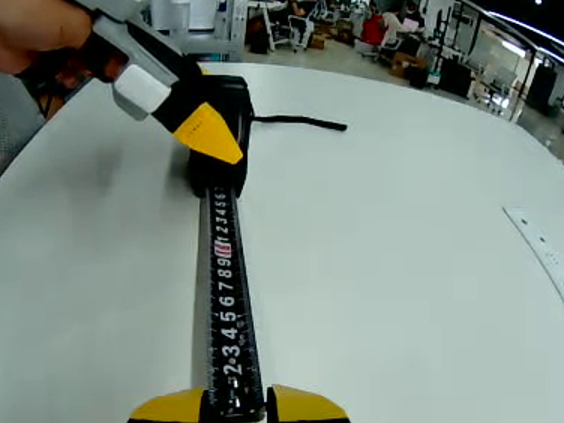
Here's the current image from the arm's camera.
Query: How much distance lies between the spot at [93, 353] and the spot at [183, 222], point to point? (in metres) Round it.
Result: 0.11 m
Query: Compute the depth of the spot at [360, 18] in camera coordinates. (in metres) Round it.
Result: 4.75 m
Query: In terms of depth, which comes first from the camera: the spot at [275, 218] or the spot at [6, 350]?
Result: The spot at [6, 350]
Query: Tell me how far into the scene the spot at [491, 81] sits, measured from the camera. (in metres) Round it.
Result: 4.32 m
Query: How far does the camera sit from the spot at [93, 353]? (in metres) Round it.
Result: 0.13 m
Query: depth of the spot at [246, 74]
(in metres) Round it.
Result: 0.52 m
